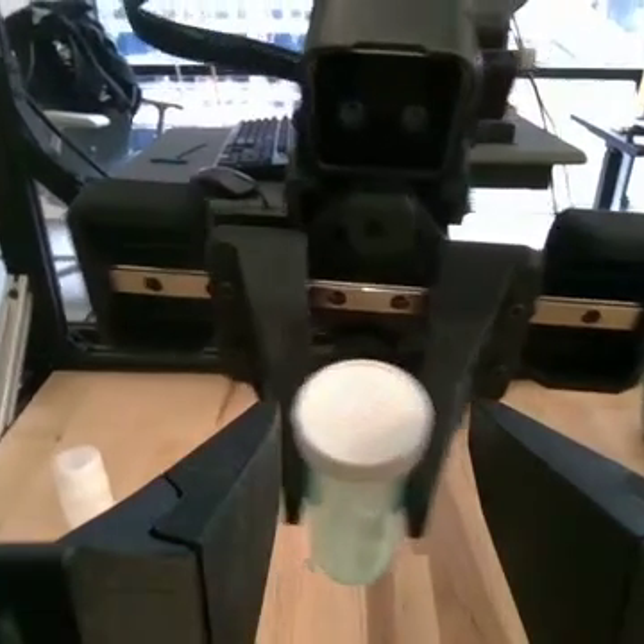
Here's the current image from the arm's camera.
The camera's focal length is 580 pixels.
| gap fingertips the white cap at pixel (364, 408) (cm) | 1 |
